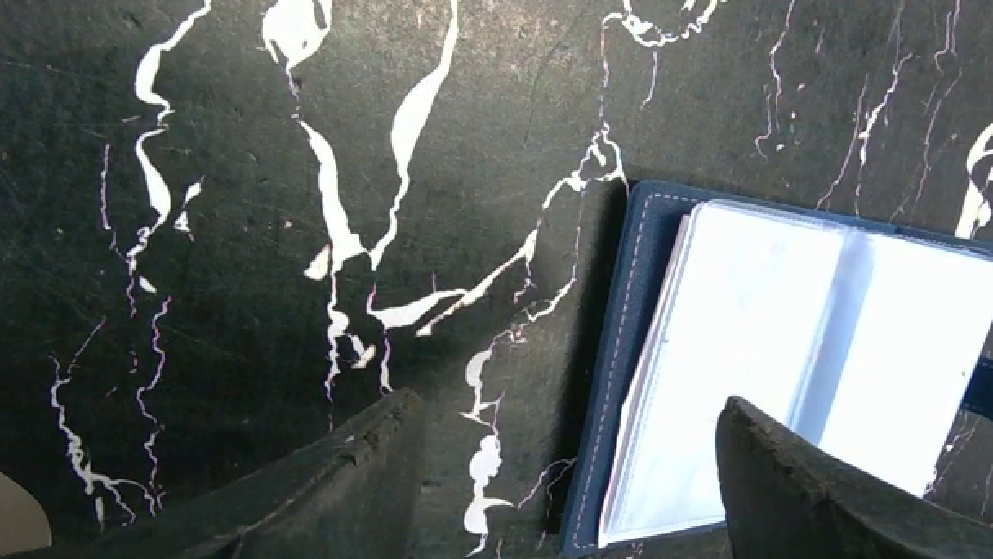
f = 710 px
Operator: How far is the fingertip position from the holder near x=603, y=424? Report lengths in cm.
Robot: roughly 3.6cm
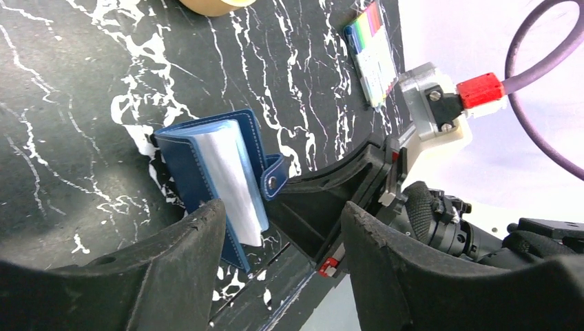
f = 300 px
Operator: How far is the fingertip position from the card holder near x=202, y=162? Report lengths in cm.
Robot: roughly 7.2cm
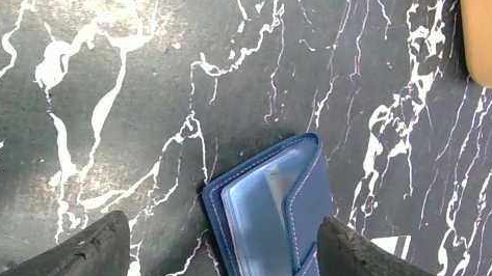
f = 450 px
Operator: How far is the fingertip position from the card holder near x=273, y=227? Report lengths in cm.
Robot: roughly 11.1cm
